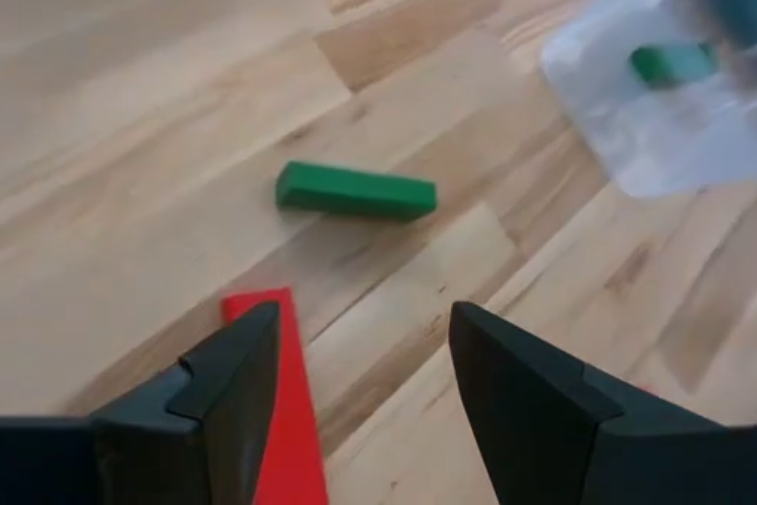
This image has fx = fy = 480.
Prompt: need to line the fingers up with the long red block located at (285,418), which way, left or right? Reply in plain English.
Response: The long red block located at (285,418)? left.

Prompt: In the wrist camera image, does the gripper need to move up or down to point straight at the long red block located at (285,418)? Reply in plain English.
Response: Down, in the camera frame.

Prompt: Give the up/down error between the gripper's forward axis and the long green block located at (356,192), measured in the wrist camera view. Measure in centimetres. Reply in plain English.
Response: Roughly 0.3 cm up.

